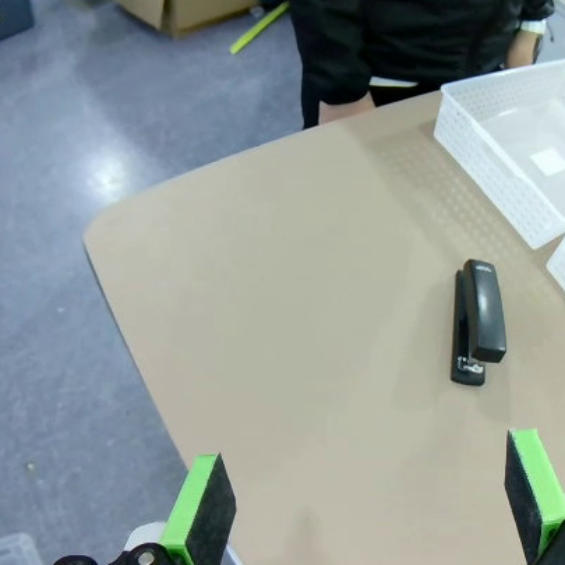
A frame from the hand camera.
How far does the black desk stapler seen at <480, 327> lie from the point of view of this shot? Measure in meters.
0.422 m
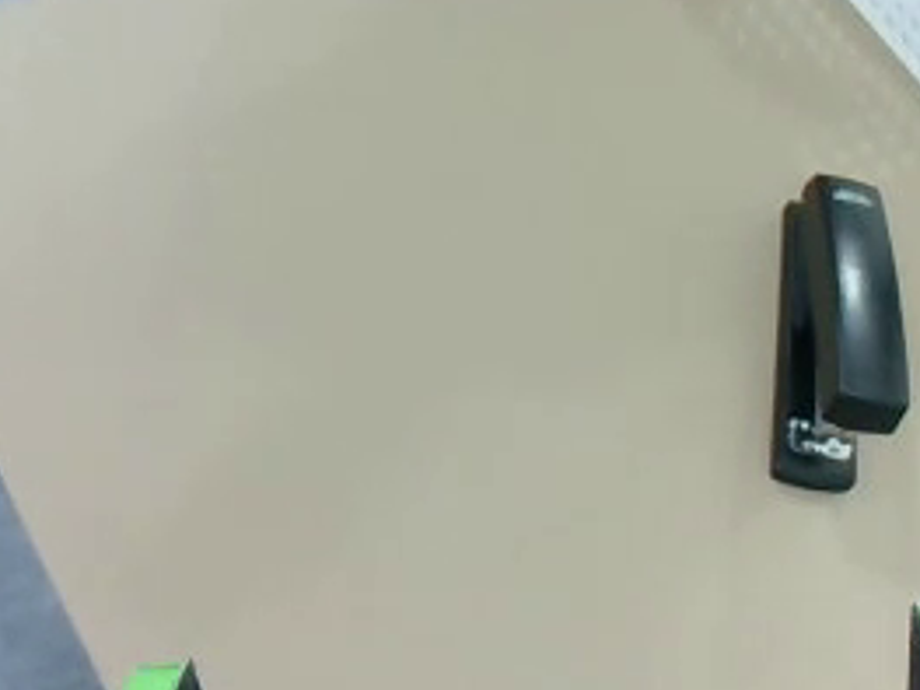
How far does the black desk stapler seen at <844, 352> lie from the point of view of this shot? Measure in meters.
0.421 m
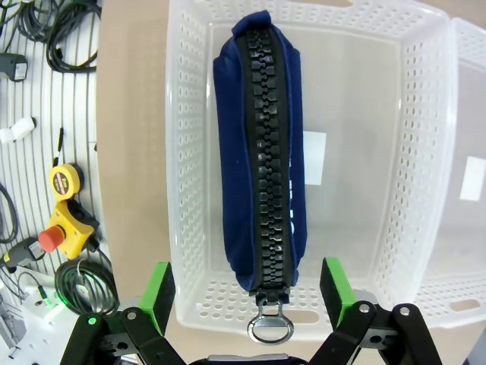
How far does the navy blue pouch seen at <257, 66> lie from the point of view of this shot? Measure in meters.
0.156 m
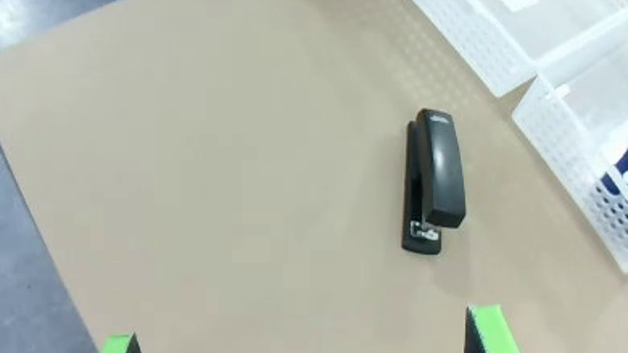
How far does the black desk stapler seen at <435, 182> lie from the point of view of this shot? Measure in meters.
0.424 m
